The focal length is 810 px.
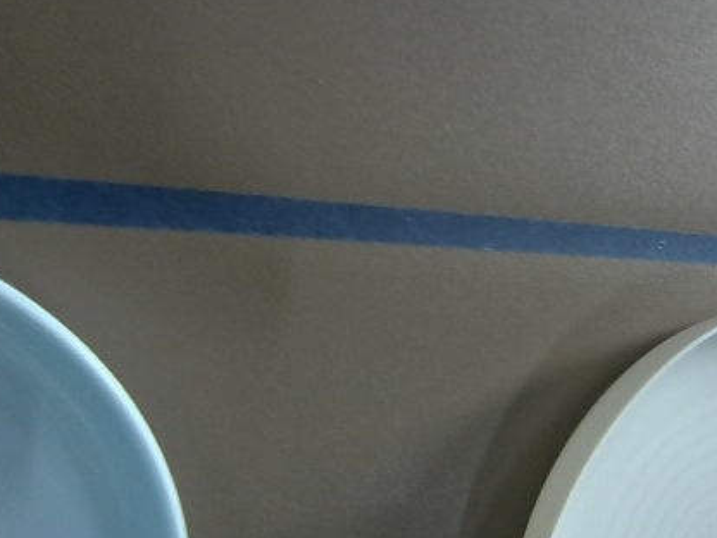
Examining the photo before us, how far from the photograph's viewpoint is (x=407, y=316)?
0.697ft

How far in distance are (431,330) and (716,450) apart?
12.2cm

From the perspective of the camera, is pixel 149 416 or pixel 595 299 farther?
pixel 595 299

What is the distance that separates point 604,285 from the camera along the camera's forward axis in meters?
0.24

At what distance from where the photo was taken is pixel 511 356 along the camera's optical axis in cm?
22.9

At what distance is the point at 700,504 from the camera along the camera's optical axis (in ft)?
0.88

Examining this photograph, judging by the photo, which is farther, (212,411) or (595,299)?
(595,299)

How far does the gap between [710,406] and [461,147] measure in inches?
5.07

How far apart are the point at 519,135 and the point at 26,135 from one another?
122 mm

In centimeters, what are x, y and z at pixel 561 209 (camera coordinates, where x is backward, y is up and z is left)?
(-22.9, 1.7, -5.8)

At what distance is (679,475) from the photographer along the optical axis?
0.861 ft

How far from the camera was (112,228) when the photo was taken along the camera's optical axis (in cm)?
17.9

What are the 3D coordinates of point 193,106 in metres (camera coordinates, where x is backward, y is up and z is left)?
(-0.182, 0.036, 0.036)

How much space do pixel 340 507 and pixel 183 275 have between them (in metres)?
0.07

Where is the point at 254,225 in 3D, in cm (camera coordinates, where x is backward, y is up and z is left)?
(-19.2, 1.0, 2.4)

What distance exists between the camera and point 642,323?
24.9cm

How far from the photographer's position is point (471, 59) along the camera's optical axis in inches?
8.25

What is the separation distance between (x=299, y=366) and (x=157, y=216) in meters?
0.05

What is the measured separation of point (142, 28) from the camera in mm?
175

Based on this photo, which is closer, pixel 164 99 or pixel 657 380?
pixel 164 99

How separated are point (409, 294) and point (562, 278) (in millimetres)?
51
